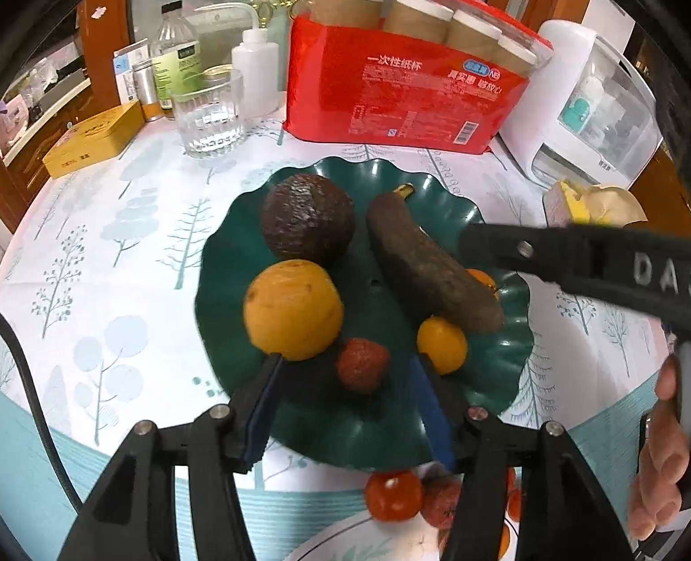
Query: The small yellow fruit @ column 441, row 344 — depth? In cm, please.
Result: Around 14.8 cm
Query: What's the depth of the browned banana @ column 432, row 268 in this frame? In cm, please.
Result: Around 15.1 cm
Query: Which is farther from the spot the photo was taken from, the spot at column 274, row 393 or the small red lychee @ column 363, row 365?
Result: The small red lychee @ column 363, row 365
Query: Range to the dark avocado @ column 308, row 216? In cm, please.
Result: Around 15.1 cm
Query: is the red tomato @ column 394, row 497 closer than 20 cm to the camera
True or false?
Result: True
Query: Find the depth of the green plate @ column 503, row 345. In cm, please.
Result: Around 16.9 cm
